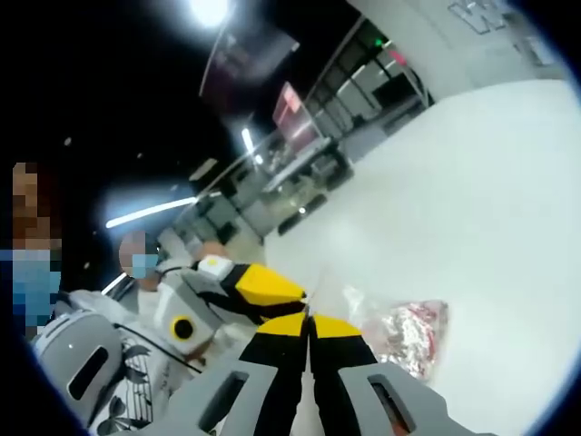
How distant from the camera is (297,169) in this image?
58.8 cm

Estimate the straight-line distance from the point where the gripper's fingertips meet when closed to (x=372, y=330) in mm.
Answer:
60

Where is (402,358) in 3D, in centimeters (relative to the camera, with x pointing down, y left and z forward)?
(9.5, -7.1, 10.0)

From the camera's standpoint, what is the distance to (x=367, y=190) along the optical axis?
404mm

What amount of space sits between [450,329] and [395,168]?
0.386m

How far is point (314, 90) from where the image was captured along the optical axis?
12.442 ft

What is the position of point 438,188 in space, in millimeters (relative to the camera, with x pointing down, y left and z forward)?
(-55, -196, 226)

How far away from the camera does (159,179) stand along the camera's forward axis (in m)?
2.794

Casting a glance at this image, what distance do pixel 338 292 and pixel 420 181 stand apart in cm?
23.0

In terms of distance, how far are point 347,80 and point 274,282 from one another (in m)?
4.341

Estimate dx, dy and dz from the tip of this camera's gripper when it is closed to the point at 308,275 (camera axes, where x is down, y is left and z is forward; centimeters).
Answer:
(1.9, 0.4, 15.4)

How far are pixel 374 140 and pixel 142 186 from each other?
374.5 centimetres

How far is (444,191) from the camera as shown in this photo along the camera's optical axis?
211 mm

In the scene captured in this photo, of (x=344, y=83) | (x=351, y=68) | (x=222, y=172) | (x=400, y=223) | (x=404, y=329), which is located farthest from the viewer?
(x=222, y=172)

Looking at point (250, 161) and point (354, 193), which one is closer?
point (354, 193)

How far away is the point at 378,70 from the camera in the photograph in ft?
8.078

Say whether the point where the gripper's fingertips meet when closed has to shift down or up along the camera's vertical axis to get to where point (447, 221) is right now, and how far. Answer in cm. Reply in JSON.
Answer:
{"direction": "up", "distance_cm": 6.1}

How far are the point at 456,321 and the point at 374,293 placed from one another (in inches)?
3.55

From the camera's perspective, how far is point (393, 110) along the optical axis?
1802 millimetres

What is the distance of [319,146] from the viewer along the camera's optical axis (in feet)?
1.877

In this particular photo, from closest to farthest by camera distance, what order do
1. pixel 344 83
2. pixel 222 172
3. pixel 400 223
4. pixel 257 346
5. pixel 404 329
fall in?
pixel 257 346
pixel 404 329
pixel 400 223
pixel 344 83
pixel 222 172

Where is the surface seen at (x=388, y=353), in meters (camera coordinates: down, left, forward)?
(0.096, -0.064, 0.111)

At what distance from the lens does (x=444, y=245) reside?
0.499 ft

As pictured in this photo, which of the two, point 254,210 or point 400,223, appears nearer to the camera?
point 400,223

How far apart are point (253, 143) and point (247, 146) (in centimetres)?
17.4

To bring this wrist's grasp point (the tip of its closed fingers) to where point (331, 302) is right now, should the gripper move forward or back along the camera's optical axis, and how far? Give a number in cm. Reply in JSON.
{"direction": "forward", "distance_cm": 7.5}

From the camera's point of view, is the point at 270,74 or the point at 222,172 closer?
the point at 270,74
